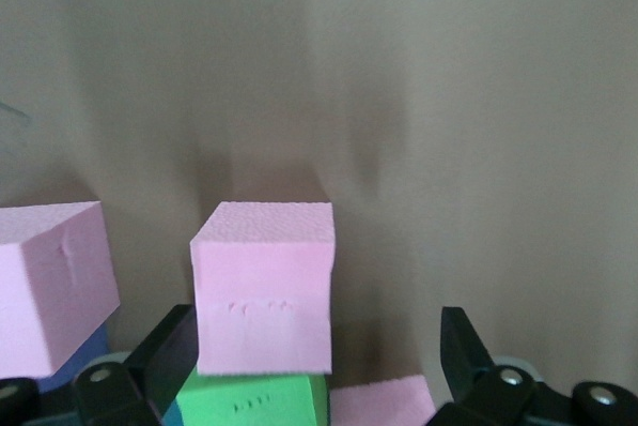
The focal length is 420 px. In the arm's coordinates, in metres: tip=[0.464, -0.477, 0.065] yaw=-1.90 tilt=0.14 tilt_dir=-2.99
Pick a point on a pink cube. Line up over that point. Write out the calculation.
Pink cube: at (262, 299)
Where the gripper would land: (319, 323)
Error right in the image: about -0.023 m
Error up in the image: about 0.011 m
Image right, in the arm's axes = (cos(yaw), sin(yaw)) = (cos(-1.90), sin(-1.90)) = (-0.323, -0.946)
Image up, in the arm's axes = (-sin(yaw), cos(yaw)) = (0.946, -0.323)
Move = error right * image right + error up * image up = -0.023 * (-0.323, -0.946) + 0.011 * (0.946, -0.323) = (0.018, 0.018) m
Target = tip + move = (0.464, -0.477) + (0.018, 0.018) = (0.482, -0.459) m
Length of the move = sqrt(0.018^2 + 0.018^2) = 0.025 m
Lined up before the move (within 0.02 m)? 0.025 >= 0.02, so no
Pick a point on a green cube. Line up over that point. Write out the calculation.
Green cube: at (251, 404)
Where the gripper would land: (319, 323)
Error right in the image: about -0.029 m
Error up in the image: about -0.034 m
Image right, in the arm's axes = (cos(yaw), sin(yaw)) = (cos(-1.90), sin(-1.90)) = (-0.323, -0.946)
Image up, in the arm's axes = (-sin(yaw), cos(yaw)) = (0.946, -0.323)
Move = error right * image right + error up * image up = -0.029 * (-0.323, -0.946) + (-0.034) * (0.946, -0.323) = (-0.023, 0.038) m
Target = tip + move = (0.464, -0.477) + (-0.023, 0.038) = (0.441, -0.439) m
Length of the move = sqrt((-0.023)^2 + 0.038^2) = 0.044 m
Lined up before the move (within 0.02 m)? 0.044 >= 0.02, so no
